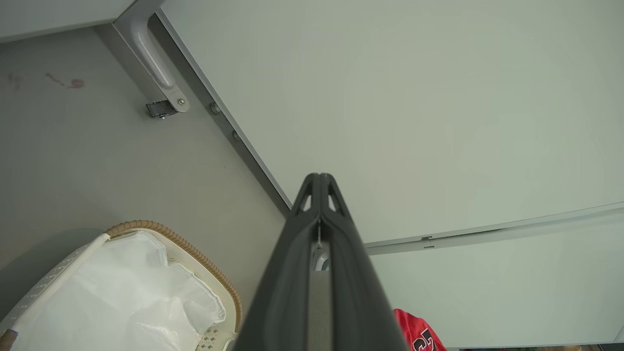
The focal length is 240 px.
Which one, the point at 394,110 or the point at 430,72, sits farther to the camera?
the point at 394,110

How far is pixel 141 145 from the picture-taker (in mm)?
506

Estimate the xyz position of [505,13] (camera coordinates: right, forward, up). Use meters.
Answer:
(0.365, 0.428, 0.292)

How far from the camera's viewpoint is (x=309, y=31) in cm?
51.4

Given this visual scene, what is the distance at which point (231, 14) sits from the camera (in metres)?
0.519

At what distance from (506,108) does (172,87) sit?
76.1cm

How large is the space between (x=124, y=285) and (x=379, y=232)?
0.747 meters

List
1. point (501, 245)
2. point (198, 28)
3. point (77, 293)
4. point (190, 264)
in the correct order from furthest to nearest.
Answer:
point (501, 245) → point (198, 28) → point (190, 264) → point (77, 293)

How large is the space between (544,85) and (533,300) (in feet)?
3.219

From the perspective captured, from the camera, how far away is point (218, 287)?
433 mm

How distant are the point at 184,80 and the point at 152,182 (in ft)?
1.030

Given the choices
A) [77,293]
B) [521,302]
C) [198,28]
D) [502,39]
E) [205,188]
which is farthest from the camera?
[521,302]

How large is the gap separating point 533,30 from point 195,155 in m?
0.799

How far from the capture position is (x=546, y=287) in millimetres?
889

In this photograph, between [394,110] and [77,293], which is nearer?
[77,293]

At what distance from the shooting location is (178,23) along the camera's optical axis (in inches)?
21.60

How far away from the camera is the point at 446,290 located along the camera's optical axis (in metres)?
1.005

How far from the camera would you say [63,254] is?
0.350 meters

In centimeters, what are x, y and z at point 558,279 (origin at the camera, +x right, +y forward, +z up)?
(94.1, 84.7, -42.9)

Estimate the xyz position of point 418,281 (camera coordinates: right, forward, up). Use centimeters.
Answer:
(45.2, 100.1, -49.1)

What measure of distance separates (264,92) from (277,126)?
0.333ft

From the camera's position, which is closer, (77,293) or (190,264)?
(77,293)

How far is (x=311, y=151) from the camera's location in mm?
704
